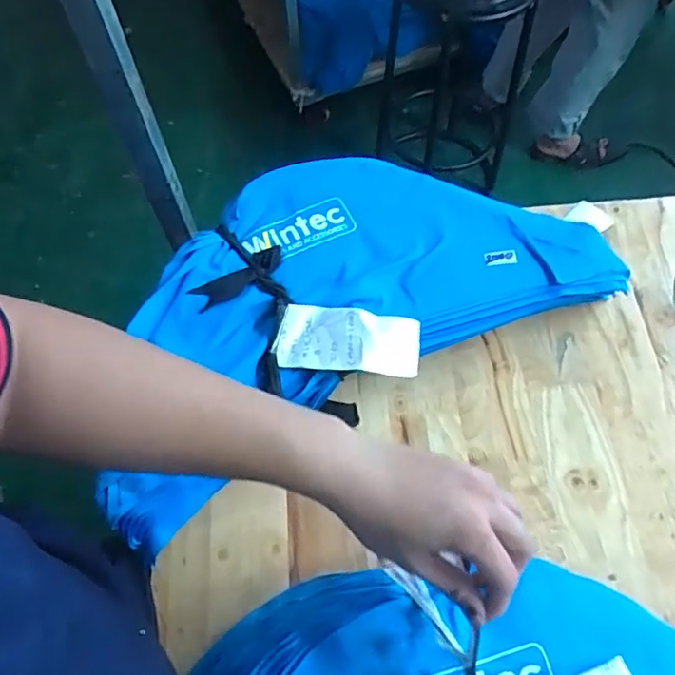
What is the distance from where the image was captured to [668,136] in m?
1.72

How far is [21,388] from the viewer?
0.35 meters

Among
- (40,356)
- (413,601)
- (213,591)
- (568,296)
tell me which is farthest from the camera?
(568,296)

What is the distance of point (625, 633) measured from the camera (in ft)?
1.45

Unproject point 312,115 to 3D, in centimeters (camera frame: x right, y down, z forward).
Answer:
(-8.8, -77.3, 203.2)

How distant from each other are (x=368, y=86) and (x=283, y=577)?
167.0cm

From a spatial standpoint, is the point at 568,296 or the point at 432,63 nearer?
the point at 568,296

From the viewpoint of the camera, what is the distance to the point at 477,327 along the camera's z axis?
0.61 metres

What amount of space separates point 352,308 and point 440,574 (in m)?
0.27

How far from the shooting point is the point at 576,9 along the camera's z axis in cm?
158.8

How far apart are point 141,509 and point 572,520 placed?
1.327ft

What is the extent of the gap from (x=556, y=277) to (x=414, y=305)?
0.15 m

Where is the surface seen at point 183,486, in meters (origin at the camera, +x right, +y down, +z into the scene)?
(-0.141, 0.136, 0.533)

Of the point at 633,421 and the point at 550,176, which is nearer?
the point at 633,421

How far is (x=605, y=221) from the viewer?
72.9 cm

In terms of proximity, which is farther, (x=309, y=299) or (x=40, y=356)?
(x=309, y=299)

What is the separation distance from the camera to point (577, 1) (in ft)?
5.16

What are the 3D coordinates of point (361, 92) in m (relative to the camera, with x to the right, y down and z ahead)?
(0.078, -0.792, 1.889)

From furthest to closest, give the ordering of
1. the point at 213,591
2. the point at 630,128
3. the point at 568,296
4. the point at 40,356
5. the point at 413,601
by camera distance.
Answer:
the point at 630,128 > the point at 568,296 > the point at 213,591 > the point at 413,601 > the point at 40,356

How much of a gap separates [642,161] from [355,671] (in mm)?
1819

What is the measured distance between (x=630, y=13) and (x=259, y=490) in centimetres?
143.0

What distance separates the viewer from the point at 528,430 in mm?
609

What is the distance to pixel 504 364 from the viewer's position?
25.10 inches
